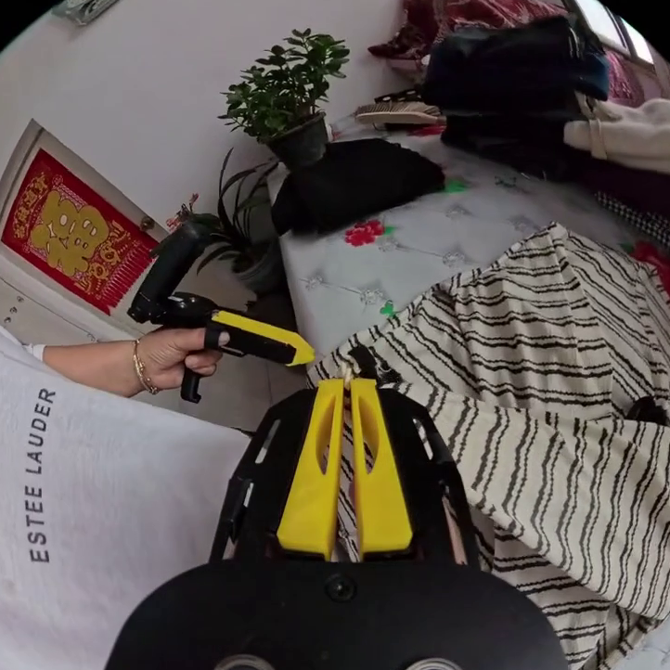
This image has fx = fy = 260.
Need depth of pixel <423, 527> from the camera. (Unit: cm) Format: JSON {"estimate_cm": 5.2}
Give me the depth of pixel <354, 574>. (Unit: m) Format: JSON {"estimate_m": 0.038}
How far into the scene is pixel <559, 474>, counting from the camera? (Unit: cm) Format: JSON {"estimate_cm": 14.7}
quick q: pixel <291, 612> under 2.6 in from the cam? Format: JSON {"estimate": true}
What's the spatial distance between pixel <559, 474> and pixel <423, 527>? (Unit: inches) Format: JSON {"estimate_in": 7.9}
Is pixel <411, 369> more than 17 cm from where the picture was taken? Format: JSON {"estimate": true}
